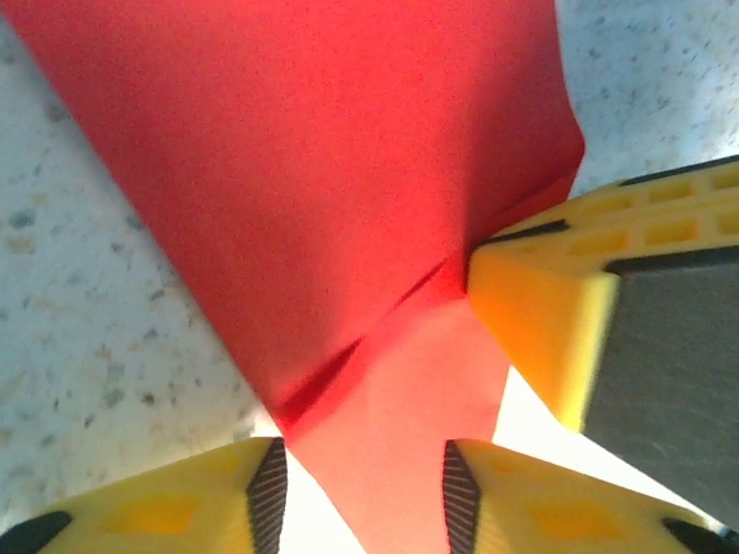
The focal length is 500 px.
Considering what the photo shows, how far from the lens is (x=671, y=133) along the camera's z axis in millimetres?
150

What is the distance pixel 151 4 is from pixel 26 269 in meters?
0.042

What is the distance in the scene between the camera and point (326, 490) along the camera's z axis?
0.375 ft

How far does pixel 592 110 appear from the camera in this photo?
12.8 centimetres

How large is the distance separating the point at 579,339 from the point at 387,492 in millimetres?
66

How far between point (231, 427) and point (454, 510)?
4.4 cm

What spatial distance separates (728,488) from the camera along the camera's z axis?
0.087 m

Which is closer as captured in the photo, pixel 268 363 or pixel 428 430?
pixel 268 363

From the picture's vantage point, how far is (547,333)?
0.095m

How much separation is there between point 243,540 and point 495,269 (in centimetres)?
7.0

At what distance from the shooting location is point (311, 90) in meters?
0.086

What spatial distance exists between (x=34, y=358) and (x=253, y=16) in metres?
0.063

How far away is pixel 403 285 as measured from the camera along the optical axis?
10.9cm

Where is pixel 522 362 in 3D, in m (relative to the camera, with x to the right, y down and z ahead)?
(0.032, 0.018, 0.105)

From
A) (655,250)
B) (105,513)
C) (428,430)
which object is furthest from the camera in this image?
(428,430)

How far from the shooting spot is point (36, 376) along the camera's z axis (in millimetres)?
75

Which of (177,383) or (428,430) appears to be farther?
(428,430)

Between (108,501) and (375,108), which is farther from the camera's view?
(375,108)

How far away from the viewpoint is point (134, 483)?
0.070 metres

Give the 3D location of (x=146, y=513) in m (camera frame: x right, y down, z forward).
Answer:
(-0.031, 0.033, 0.068)

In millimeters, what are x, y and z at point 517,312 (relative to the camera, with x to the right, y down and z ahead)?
(30, 7, 103)

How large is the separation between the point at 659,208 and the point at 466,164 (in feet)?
0.128

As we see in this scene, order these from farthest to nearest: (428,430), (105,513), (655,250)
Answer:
(428,430), (655,250), (105,513)
